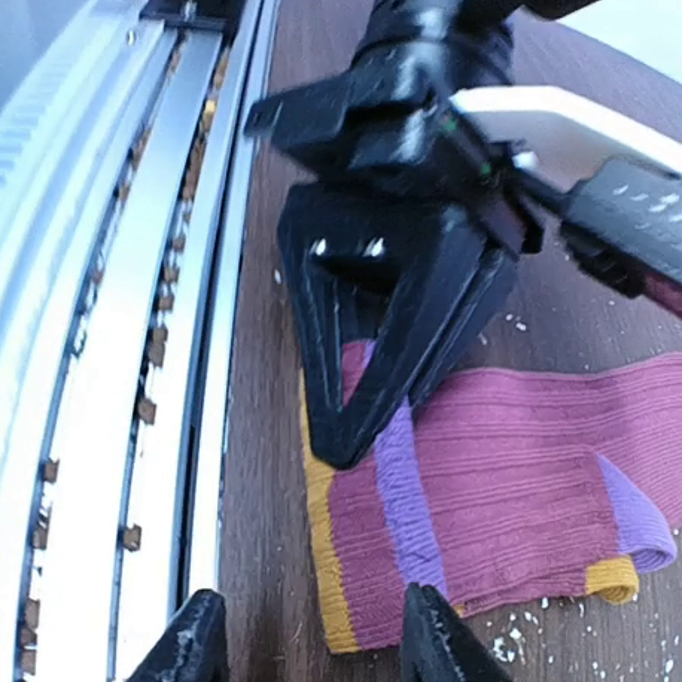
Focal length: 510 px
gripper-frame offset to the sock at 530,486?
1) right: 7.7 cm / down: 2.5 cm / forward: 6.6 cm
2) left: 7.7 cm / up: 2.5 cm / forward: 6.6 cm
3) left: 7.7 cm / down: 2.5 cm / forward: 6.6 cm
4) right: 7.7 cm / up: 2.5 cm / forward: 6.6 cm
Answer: 1
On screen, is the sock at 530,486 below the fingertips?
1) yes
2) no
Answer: 2
